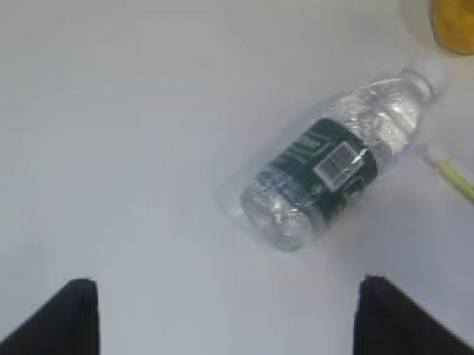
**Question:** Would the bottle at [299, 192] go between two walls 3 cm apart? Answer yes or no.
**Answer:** No.

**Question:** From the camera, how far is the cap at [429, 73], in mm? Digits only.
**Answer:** 424

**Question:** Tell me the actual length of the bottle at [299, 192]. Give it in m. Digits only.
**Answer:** 0.183

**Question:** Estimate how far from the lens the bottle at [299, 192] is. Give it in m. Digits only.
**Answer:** 0.376

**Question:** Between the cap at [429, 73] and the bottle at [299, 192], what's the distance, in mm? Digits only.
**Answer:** 141

